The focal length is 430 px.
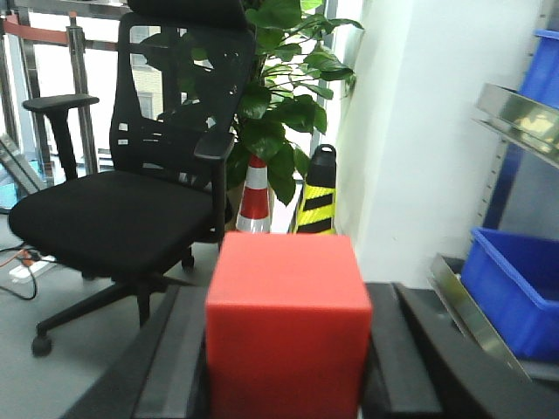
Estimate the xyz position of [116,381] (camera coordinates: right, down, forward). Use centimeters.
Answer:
(-2.6, 3.0, 7.0)

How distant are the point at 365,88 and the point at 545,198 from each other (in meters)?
0.72

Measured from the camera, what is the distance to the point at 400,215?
1.48 metres

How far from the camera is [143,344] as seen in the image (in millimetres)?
81

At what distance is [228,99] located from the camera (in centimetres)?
135.1

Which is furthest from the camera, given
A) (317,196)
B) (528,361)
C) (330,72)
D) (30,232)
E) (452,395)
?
(330,72)

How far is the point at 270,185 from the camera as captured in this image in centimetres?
179.9

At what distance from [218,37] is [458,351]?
1389 mm

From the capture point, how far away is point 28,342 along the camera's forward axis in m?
1.36

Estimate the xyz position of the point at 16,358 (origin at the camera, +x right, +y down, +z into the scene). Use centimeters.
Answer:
(-79.3, 49.5, 130.4)

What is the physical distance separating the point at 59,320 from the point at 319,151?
0.98m

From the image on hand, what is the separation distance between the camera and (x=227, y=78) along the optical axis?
4.482 feet

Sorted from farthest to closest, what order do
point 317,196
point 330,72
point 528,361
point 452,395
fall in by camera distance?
1. point 330,72
2. point 317,196
3. point 528,361
4. point 452,395

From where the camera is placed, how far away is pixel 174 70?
1.42 metres

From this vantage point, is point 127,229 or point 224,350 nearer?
point 224,350

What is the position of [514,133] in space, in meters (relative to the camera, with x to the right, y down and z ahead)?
(0.573, -0.150, 1.069)

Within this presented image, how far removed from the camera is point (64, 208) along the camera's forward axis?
48.67 inches

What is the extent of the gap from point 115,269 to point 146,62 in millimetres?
718

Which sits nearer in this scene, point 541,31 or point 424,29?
point 541,31

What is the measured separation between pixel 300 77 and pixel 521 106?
97.1 cm

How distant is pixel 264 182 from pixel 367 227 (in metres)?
0.47

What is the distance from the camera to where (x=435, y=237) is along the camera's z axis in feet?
4.97

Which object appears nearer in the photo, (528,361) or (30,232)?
(528,361)
